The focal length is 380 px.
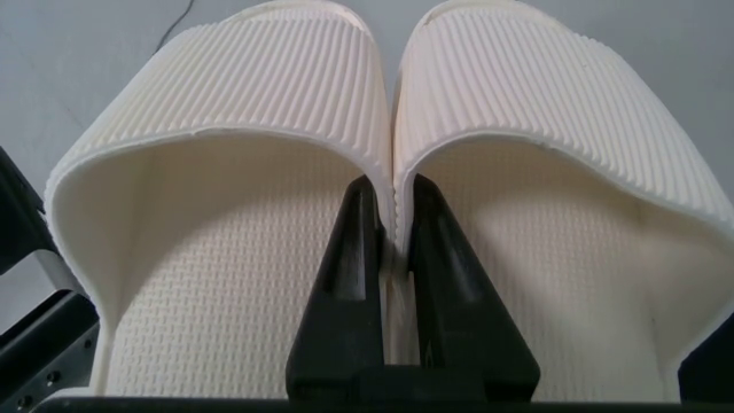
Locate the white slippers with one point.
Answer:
[229, 207]

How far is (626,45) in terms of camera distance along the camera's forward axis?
35.6cm

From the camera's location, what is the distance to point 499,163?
0.412 feet
